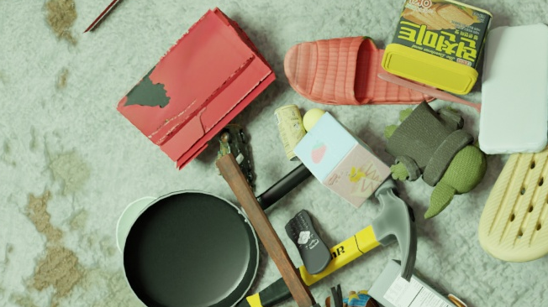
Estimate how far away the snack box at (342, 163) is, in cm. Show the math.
Edge pixels: (304, 116), (381, 184)
True size parallel to the image plane: about 14.9 cm
Size in pixels = sqrt((381 - 304)^2 + (184 - 116)^2) = 103 px
Focal length: about 770 px
Distance from the camera = focal length * true size / size in pixels = 770 * 14.9 / 103 = 111.4 cm
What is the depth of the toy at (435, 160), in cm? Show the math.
Edge pixels: (403, 110), (463, 194)
True size parallel to the image plane: about 14.6 cm
Size in pixels = sqrt((463 - 403)^2 + (194 - 110)^2) = 103 px
Distance from the camera = focal length * true size / size in pixels = 770 * 14.6 / 103 = 109.1 cm
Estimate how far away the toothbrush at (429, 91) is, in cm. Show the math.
Edge pixels: (377, 74), (480, 108)
True size parallel to the image plane: about 15.5 cm
Size in pixels = sqrt((480 - 377)^2 + (108 - 74)^2) = 108 px
Distance from the camera = focal length * true size / size in pixels = 770 * 15.5 / 108 = 110.5 cm
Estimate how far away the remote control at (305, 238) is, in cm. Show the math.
Edge pixels: (295, 214), (322, 270)
True size parallel to the image plane: about 9.2 cm
Size in pixels = sqrt((322 - 295)^2 + (270 - 214)^2) = 62 px
Distance from the camera = focal length * true size / size in pixels = 770 * 9.2 / 62 = 114.3 cm
